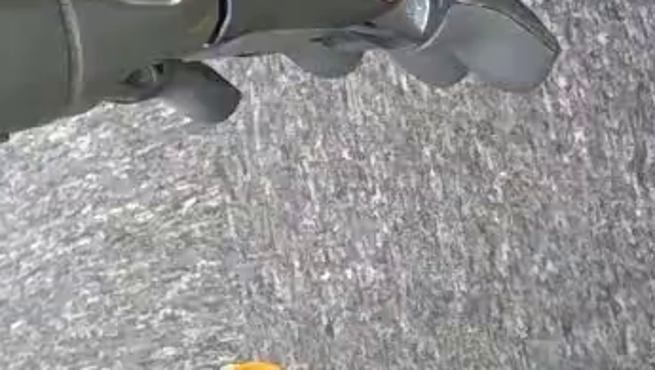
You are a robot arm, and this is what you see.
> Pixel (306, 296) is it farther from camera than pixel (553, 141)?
Yep.
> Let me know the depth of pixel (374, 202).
69.9 cm.
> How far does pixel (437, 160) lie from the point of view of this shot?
66.9 cm.
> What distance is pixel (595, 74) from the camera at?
60.3 cm.
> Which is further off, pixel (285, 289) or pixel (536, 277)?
Pixel (285, 289).
